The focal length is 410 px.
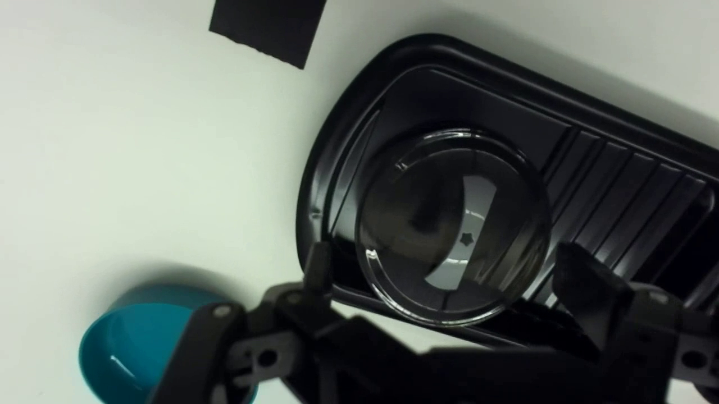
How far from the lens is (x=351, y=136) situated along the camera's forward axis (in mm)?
205

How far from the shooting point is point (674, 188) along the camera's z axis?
221 millimetres

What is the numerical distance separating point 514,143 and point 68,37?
0.236 m

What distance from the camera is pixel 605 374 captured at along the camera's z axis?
7.7cm

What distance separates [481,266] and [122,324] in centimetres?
24.4

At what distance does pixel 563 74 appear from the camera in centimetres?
21.2

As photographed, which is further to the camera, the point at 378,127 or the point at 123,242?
the point at 123,242

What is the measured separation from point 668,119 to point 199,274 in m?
0.287

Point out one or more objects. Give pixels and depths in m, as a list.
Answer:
- lid [421, 224]: 0.226 m

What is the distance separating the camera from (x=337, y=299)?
246mm

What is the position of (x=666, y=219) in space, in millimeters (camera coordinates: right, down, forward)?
(170, 9, 230)

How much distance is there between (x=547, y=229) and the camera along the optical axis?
228 millimetres

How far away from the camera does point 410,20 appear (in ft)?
0.673

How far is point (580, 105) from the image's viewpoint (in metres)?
0.192

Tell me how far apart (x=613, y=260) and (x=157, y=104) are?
0.899ft

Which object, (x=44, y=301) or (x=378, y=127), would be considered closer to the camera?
(x=378, y=127)

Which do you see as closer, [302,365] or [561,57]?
[302,365]

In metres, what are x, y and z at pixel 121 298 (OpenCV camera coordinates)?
(-0.157, 0.062, 0.271)
